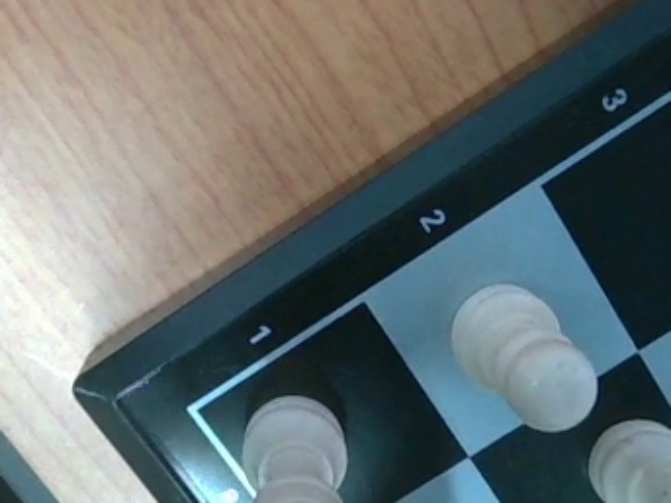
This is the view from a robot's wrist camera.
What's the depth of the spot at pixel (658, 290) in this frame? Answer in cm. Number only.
12.2

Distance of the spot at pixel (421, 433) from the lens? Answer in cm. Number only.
12.3

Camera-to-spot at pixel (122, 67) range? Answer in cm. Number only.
12.5

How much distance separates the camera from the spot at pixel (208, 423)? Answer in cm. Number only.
12.0

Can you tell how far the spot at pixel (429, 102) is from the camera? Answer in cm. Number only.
13.0

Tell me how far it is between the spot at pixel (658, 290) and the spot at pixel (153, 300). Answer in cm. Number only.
8.3

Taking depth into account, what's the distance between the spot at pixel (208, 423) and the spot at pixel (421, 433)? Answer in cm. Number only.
3.4

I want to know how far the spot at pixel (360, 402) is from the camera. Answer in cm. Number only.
12.1

